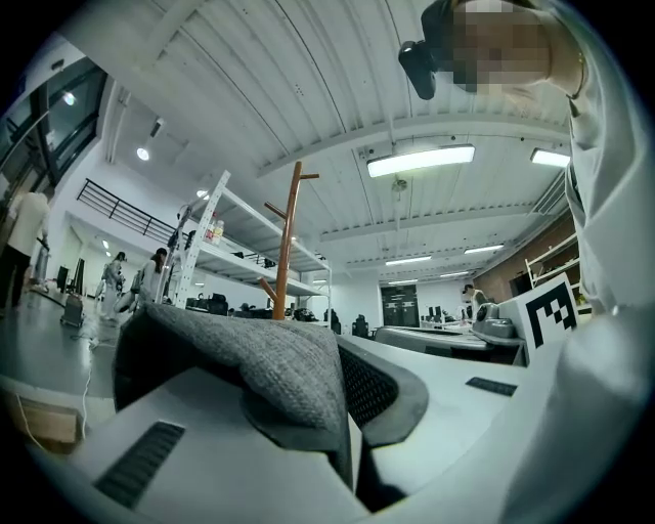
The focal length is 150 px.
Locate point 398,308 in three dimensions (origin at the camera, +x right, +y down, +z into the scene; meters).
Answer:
(2.616, 1.706, 5.200)

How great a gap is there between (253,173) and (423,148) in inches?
89.19

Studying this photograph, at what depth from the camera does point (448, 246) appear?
3.792 m

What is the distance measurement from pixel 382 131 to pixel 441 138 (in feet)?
2.673

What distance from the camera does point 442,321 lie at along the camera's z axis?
3.938 m

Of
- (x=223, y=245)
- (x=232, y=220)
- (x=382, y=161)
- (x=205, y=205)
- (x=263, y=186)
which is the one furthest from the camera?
(x=223, y=245)

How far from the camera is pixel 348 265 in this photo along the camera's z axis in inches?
192.35

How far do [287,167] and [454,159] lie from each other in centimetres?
189.6

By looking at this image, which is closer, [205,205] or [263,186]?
[205,205]

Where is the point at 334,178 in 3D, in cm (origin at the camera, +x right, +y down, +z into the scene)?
(10.7, -120.0, 206.1)

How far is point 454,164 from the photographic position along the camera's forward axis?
5.098ft

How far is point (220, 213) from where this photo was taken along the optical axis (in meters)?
1.120

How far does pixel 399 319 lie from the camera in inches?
204.17

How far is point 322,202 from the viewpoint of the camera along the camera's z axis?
8.334ft

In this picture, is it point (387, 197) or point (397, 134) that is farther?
point (387, 197)

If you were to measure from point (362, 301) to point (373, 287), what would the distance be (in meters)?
0.598

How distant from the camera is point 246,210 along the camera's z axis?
42.09 inches
